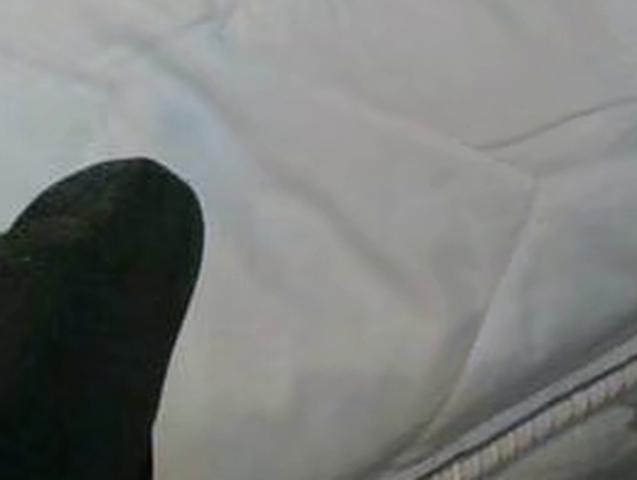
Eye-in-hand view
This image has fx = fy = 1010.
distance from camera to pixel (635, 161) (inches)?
10.4 in

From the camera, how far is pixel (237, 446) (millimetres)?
245 mm

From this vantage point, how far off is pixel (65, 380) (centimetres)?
7.4 cm

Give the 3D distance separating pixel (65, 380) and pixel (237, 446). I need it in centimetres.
17.6 cm

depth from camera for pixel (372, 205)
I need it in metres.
0.252 m

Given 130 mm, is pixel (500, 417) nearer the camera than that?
Nope

